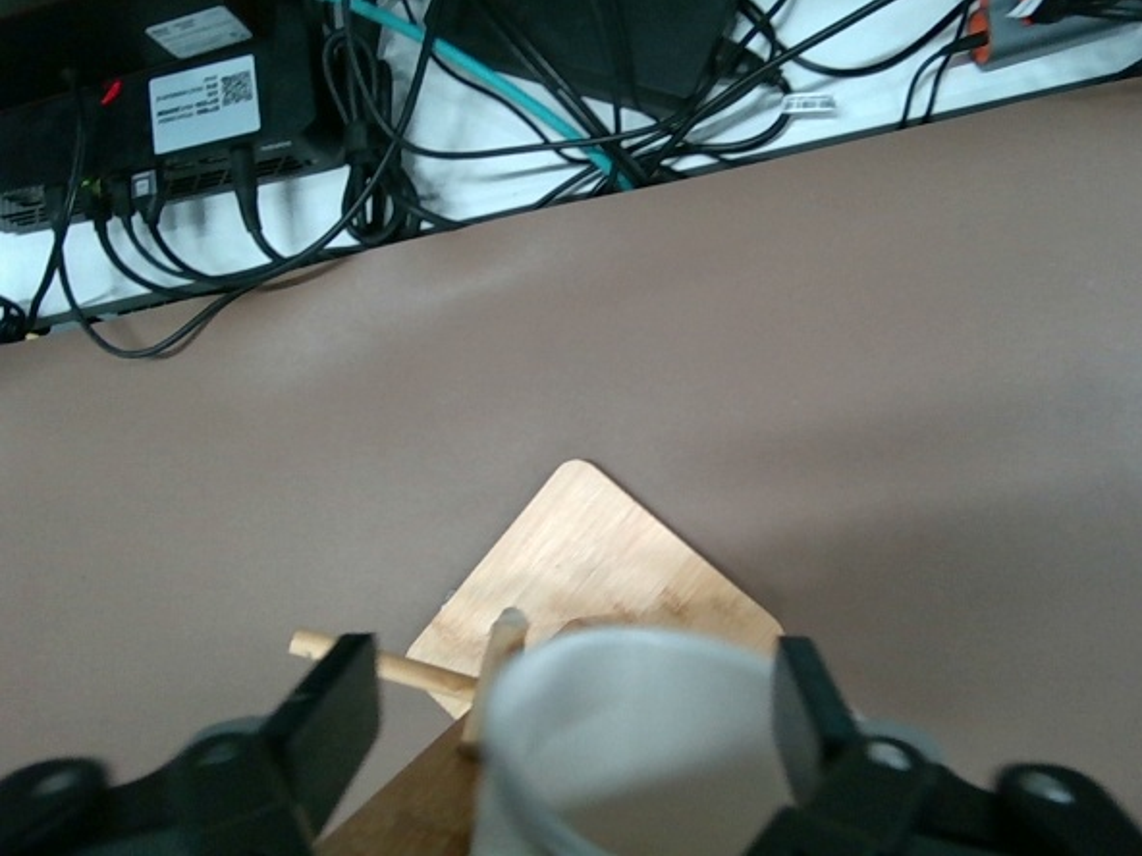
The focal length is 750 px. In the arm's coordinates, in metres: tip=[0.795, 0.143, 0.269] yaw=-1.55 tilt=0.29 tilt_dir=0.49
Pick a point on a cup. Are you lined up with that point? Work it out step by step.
Cup: pixel (627, 735)
Where the gripper would land: (585, 674)
Error right in the image ≈ 0.010 m
Error up in the image ≈ -0.015 m
Image right, in the arm's axes = (cos(yaw), sin(yaw)) = (cos(-1.55), sin(-1.55)) = (0.021, -1.000)
Image up, in the arm's axes = (-sin(yaw), cos(yaw)) = (1.000, 0.021)
Move = error right · image right + error up · image up = 0.010 · (0.021, -1.000) + (-0.015) · (1.000, 0.021) = (-0.015, -0.010) m
Goal = tip + move = (0.795, 0.143) + (-0.015, -0.010) = (0.780, 0.133) m
Length of the move = √((-0.015)² + (-0.010)²) = 0.018 m
Lined up (within 0.02 m)? 0.018 < 0.02, so yes
